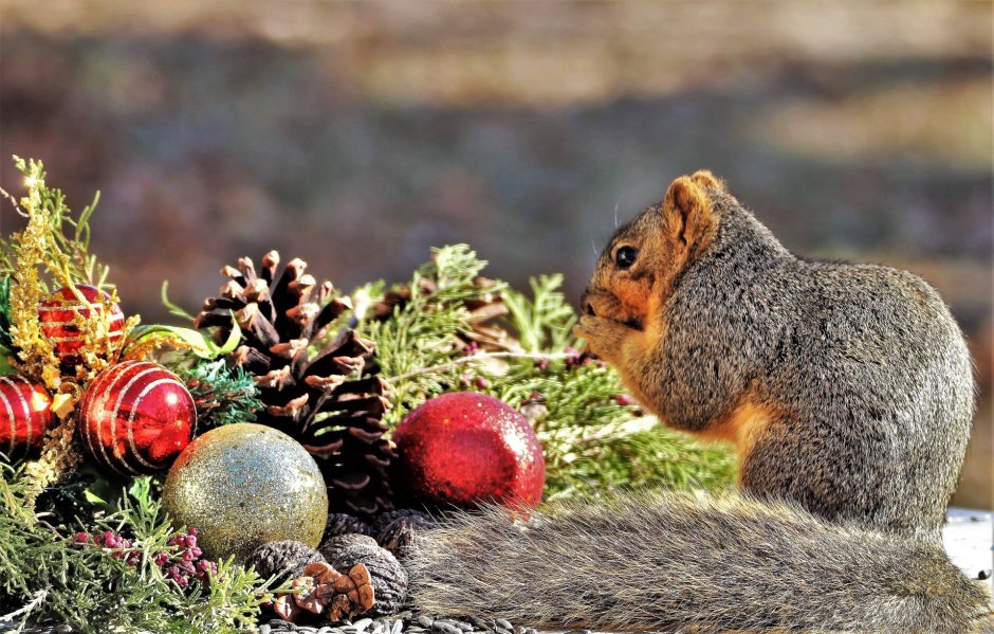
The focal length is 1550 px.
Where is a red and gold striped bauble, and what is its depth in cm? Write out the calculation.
Location: (136, 417)
Edge pixels: (80, 435), (192, 399)
Span in pixels = √((192 − 80)² + (435 − 399)²) = 118 px
Actual span ≈ 4.0 cm
Depth = focal length × actual span ÷ span in pixels = 1550 × 4.0 ÷ 118 = 52.5 cm
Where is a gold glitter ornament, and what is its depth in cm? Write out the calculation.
Location: (246, 490)
Edge pixels: (166, 484), (327, 499)
Span in pixels = √((327 − 166)² + (499 − 484)²) = 162 px
Actual span ≈ 5.4 cm
Depth = focal length × actual span ÷ span in pixels = 1550 × 5.4 ÷ 162 = 51.7 cm
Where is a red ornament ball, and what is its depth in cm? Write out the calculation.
Location: (470, 452)
Edge pixels: (393, 435), (545, 469)
Span in pixels = √((545 − 393)² + (469 − 435)²) = 156 px
Actual span ≈ 5.8 cm
Depth = focal length × actual span ÷ span in pixels = 1550 × 5.8 ÷ 156 = 57.6 cm
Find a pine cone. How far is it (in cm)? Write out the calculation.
Location: (309, 380)
Edge pixels: (241, 259), (387, 509)
Span in pixels = √((387 − 241)² + (509 − 259)²) = 290 px
Actual span ≈ 11.0 cm
Depth = focal length × actual span ÷ span in pixels = 1550 × 11.0 ÷ 290 = 58.8 cm
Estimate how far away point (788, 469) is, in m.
0.54
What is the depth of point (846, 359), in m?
0.55
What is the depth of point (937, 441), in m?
0.55
